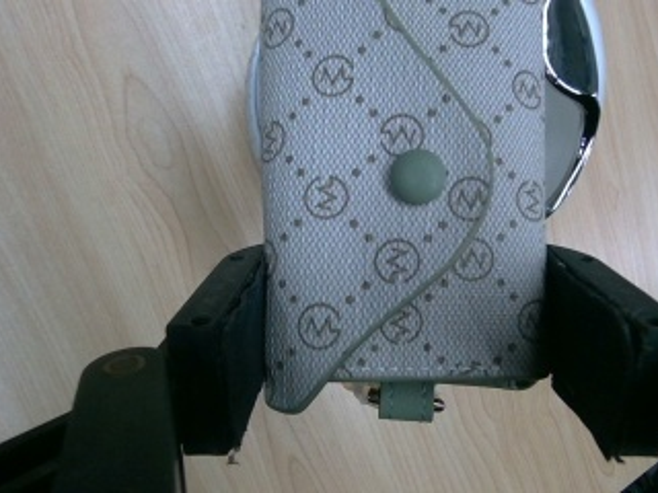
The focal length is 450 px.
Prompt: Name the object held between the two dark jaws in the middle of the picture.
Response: It is a grey wallet or small pouch with a repeated circular monogram and green trim.

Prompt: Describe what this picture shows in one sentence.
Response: A black two-fingered gripper holds a grey patterned wallet or pouch with green trim above a light wood-grain surface, with a shiny rounded object partly hidden behind it.

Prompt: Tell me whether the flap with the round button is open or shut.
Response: The flap is shut.

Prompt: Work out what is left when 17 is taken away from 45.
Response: Taking 17 away from 45 leaves 28.

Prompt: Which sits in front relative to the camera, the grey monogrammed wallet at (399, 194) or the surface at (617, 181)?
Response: The grey monogrammed wallet at (399, 194)

